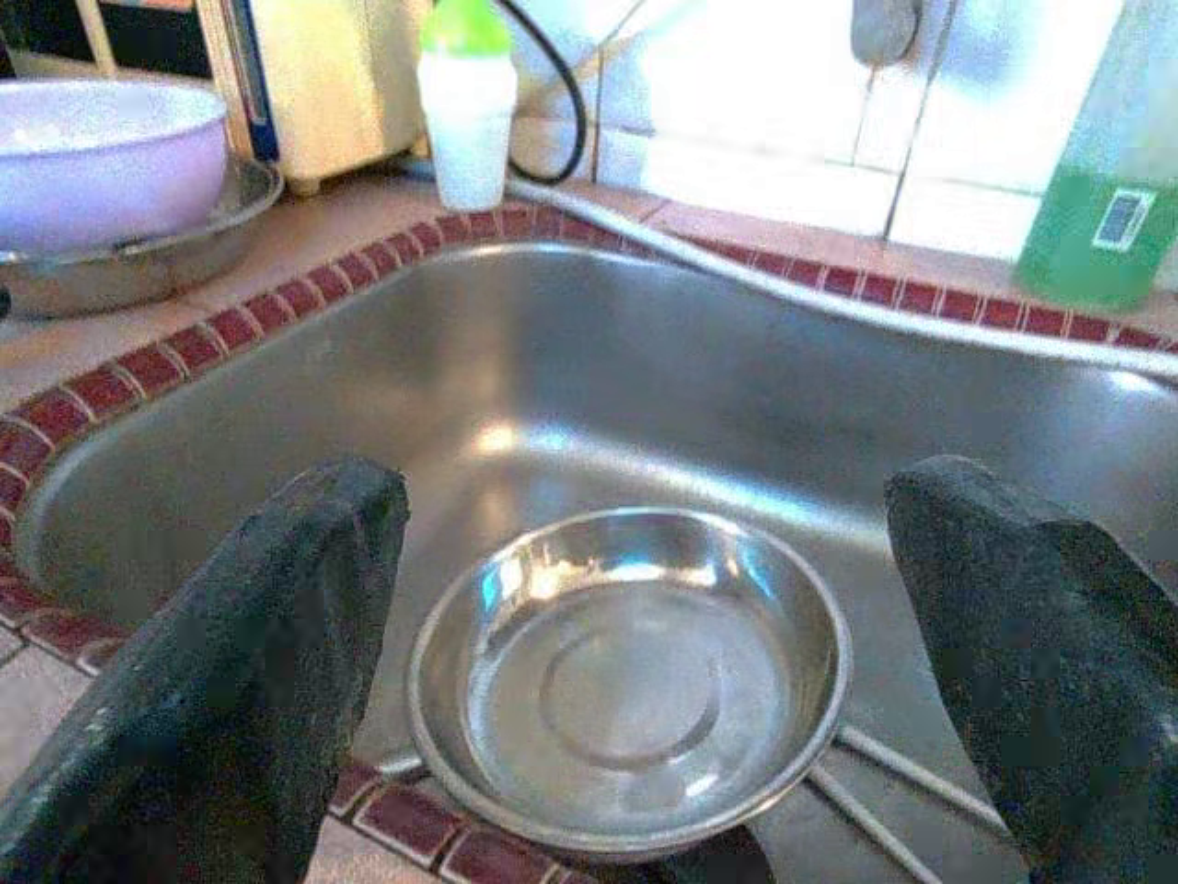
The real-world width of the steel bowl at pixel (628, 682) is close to 0.16 m.
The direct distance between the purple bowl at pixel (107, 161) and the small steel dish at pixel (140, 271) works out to 0.04 m.
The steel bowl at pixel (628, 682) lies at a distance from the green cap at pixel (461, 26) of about 0.34 m.
